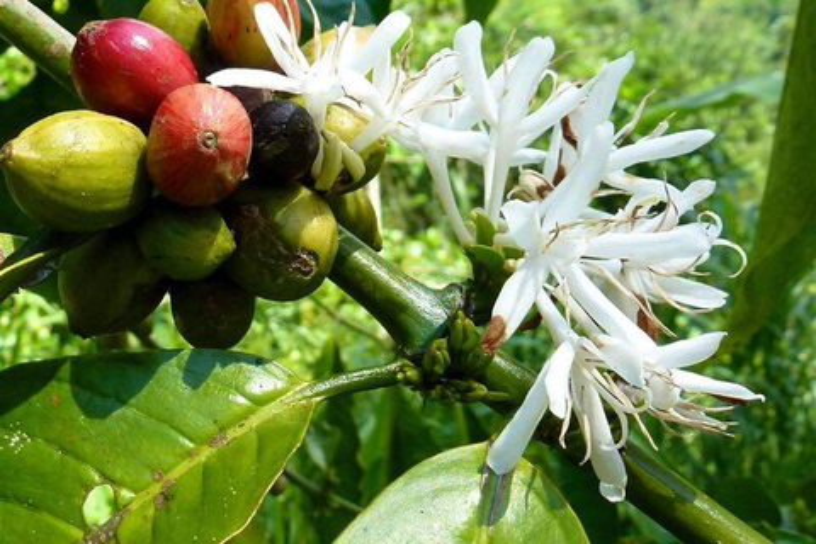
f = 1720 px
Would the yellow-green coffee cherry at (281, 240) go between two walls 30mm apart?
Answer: yes
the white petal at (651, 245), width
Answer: ~3mm
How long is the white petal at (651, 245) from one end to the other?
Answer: ~14mm
